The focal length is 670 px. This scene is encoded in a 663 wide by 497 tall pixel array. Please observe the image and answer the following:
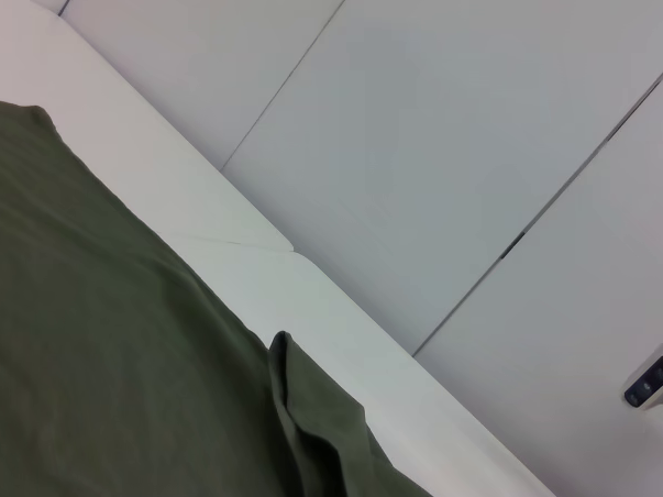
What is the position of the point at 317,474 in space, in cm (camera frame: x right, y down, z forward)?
(-0.9, 13.5, 40.2)

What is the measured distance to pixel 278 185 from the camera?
963mm

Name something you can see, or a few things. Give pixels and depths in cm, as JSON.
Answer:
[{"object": "shirt", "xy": [99, 357], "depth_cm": 38.3}, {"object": "wall", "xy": [439, 126], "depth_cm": 87.8}]

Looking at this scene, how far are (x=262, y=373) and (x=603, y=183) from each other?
52.2cm

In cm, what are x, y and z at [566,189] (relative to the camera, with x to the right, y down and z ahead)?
(28.3, -7.1, 81.6)

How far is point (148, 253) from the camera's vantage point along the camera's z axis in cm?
52.5

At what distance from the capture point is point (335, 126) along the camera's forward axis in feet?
3.061

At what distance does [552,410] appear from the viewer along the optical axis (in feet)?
2.664

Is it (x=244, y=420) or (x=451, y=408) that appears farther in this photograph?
(x=451, y=408)

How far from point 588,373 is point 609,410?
4.7 cm

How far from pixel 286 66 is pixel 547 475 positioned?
64.1 cm

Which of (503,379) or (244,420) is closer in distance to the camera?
(244,420)

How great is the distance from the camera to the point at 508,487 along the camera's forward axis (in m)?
0.673

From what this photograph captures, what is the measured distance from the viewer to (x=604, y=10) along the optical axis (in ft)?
2.643

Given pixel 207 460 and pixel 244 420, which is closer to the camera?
pixel 207 460

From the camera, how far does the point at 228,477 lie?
37.0 cm

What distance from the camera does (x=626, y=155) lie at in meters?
0.791

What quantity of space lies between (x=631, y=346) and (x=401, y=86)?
431 mm
